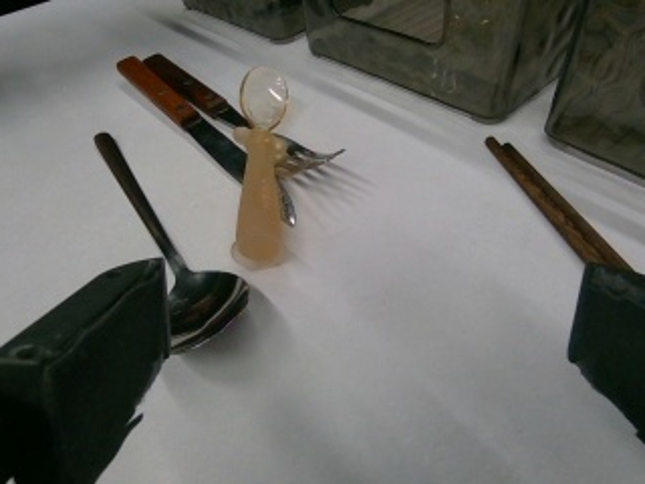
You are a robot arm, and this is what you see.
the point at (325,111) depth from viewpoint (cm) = 24.8
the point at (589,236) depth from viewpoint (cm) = 16.1
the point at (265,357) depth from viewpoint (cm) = 15.2
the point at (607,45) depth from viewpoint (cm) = 16.1
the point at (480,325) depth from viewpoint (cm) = 14.8
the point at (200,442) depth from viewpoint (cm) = 13.4
